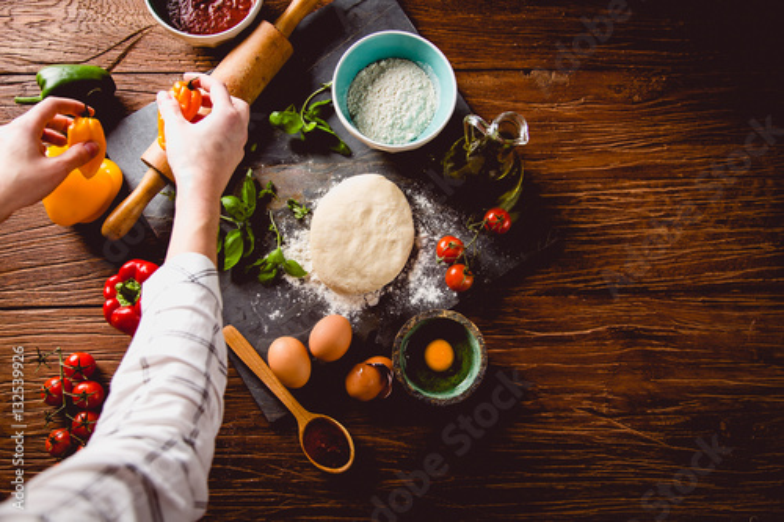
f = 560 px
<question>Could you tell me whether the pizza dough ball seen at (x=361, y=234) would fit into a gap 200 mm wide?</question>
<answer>yes</answer>
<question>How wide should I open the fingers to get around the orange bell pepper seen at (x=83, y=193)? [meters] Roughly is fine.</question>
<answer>0.09 m</answer>
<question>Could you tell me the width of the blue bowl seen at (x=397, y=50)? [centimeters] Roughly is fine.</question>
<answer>14 cm</answer>
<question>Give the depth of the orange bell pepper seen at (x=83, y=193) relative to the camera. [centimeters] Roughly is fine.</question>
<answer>60 cm</answer>
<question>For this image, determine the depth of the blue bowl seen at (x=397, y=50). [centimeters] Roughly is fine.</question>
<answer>64 cm</answer>
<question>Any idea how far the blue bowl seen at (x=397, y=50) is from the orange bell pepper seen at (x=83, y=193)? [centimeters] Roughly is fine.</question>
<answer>37 cm</answer>
